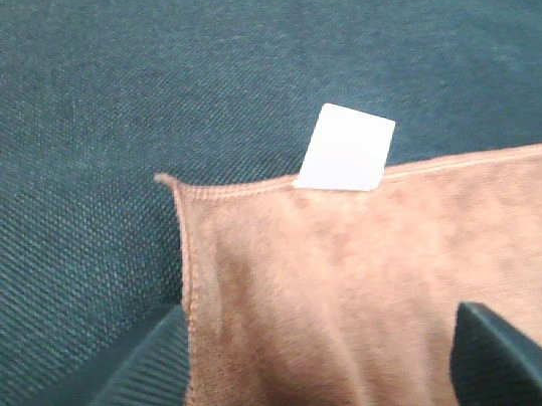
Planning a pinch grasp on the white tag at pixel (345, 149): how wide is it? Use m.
0.032

